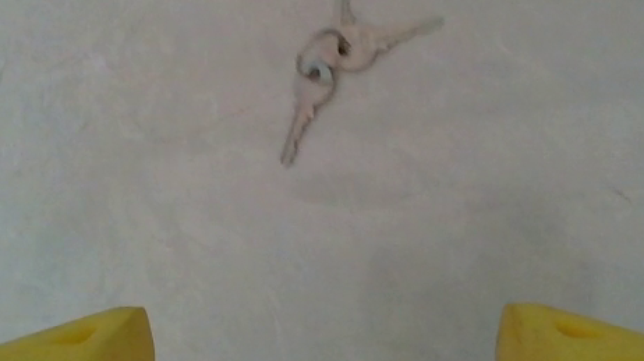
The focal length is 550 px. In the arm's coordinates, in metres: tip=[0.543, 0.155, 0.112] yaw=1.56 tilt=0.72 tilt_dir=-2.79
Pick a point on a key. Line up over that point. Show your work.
Key: at (315, 80)
Where the gripper would land: (407, 290)
Error right in the image ≈ -0.030 m
Error up in the image ≈ 0.074 m
Image right, in the arm's axes = (cos(yaw), sin(yaw)) = (cos(1.56), sin(1.56)) = (0.011, 1.000)
Image up, in the arm's axes = (-sin(yaw), cos(yaw)) = (-1.000, 0.011)
Move = error right · image right + error up · image up = -0.030 · (0.011, 1.000) + 0.074 · (-1.000, 0.011) = (-0.074, -0.029) m
New position = tip + move = (0.543, 0.155) + (-0.074, -0.029) = (0.469, 0.126) m
Distance to move = √((-0.074)² + (-0.029)²) = 0.079 m
Lined up before the move (within 0.02 m)? 0.079 ≥ 0.02, so no
